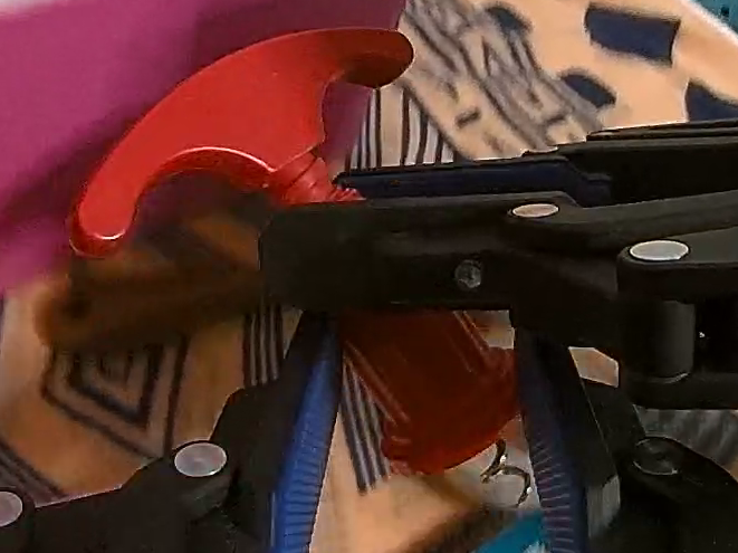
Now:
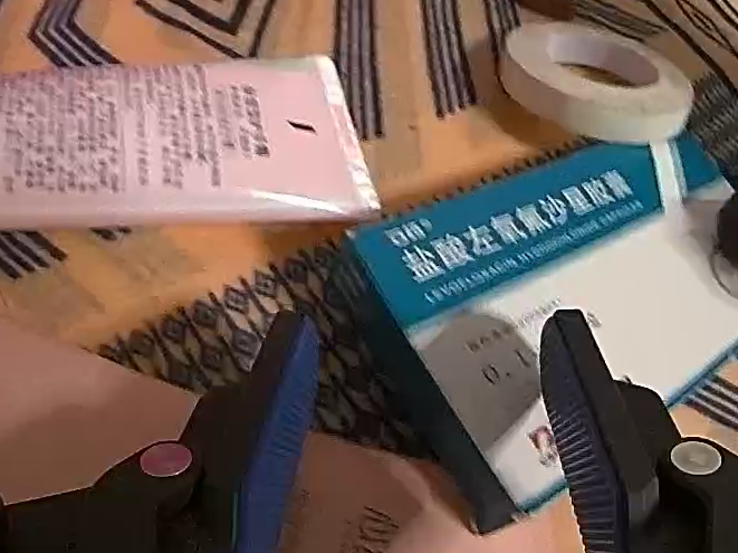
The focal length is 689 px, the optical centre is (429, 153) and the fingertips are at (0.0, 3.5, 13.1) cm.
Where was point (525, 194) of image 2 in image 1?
out of view
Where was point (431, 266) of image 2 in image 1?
out of view
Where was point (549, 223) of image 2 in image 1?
out of view
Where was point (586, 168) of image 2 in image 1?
[504, 552]
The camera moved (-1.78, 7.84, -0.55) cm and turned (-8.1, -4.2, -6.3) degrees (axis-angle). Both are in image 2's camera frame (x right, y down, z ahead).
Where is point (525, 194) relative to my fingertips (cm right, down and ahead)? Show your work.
Match in image 1: out of view, so can't triangulate
Depth ~ 16.0 cm
Right of the camera = (x - centre x) * depth / focal length = (525 - 429) * 16.0 / 689 = 2.2 cm
Down from the camera = (y - centre y) * depth / focal length = (194 - 153) * 16.0 / 689 = 1.0 cm
Offset = (right, down, depth) - fingertips = (2.2, 1.0, 16.0) - (0.0, 3.5, 13.1) = (2.2, -2.5, 2.9) cm
Between the fingers? no
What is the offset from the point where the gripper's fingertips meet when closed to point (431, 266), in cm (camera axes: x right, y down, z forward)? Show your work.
Match in image 1: out of view, so can't triangulate
Depth ~ 13.9 cm
Right of the camera = (x - centre x) * depth / focal length = (431 - 429) * 13.9 / 689 = 0.0 cm
Down from the camera = (y - centre y) * depth / focal length = (266 - 153) * 13.9 / 689 = 2.3 cm
Offset = (right, down, depth) - fingertips = (0.0, 2.3, 13.9) - (0.0, 3.5, 13.1) = (0.0, -1.2, 0.8) cm
Between the fingers? maybe
